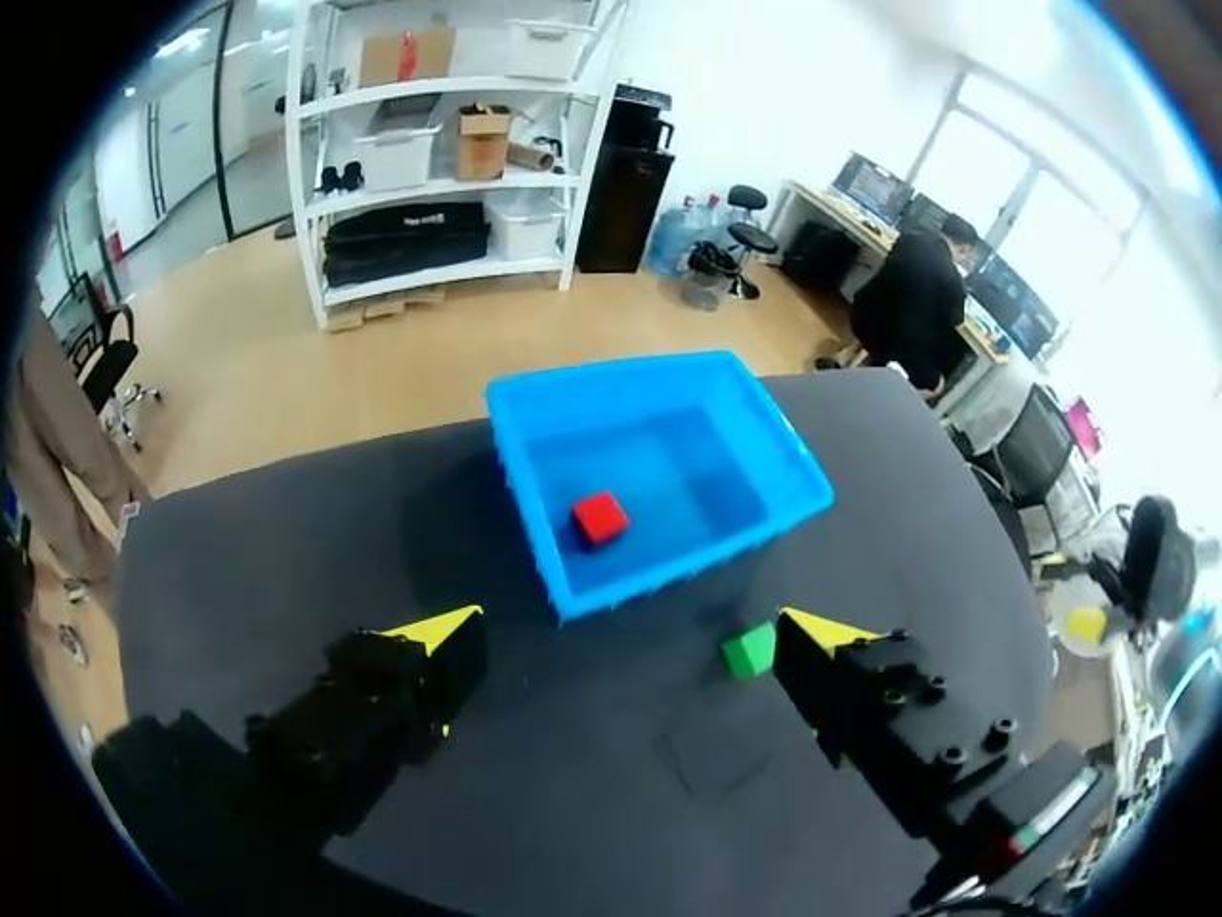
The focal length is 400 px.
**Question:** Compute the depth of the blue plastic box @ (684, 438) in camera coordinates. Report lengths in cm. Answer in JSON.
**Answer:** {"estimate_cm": 37.0}

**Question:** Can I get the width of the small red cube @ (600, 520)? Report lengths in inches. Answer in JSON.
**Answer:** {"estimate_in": 1.4}

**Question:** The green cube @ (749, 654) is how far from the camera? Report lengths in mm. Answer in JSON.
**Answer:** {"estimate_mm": 243}

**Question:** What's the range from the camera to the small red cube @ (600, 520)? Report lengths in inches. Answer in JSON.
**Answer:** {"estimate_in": 10.6}

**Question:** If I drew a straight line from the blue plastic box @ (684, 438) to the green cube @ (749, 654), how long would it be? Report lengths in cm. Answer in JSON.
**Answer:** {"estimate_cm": 20.2}

